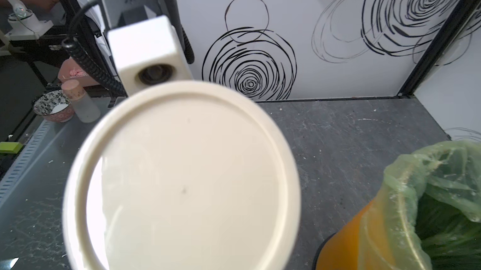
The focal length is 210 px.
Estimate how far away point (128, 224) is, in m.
0.068
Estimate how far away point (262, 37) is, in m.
0.623
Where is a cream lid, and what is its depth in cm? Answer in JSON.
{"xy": [182, 198], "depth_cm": 7.0}
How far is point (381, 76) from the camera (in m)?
0.705
